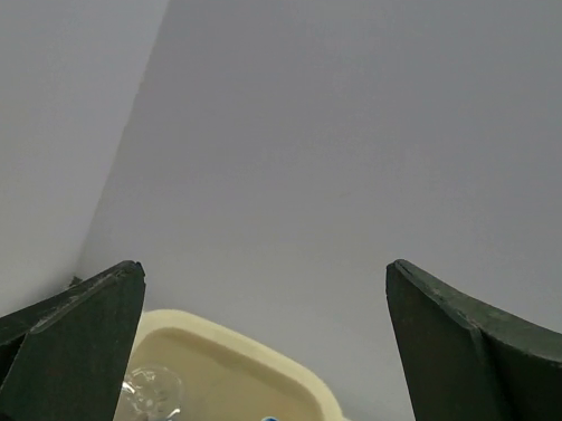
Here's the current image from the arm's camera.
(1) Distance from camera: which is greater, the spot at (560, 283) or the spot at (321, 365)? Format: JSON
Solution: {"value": "spot at (321, 365)"}
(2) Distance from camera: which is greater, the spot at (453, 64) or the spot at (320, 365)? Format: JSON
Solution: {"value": "spot at (320, 365)"}
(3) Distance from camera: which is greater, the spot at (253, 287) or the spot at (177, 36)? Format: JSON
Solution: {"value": "spot at (253, 287)"}
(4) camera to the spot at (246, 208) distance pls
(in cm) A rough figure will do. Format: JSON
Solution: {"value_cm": 69}
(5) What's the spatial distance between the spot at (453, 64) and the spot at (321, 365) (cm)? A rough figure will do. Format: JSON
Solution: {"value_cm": 52}
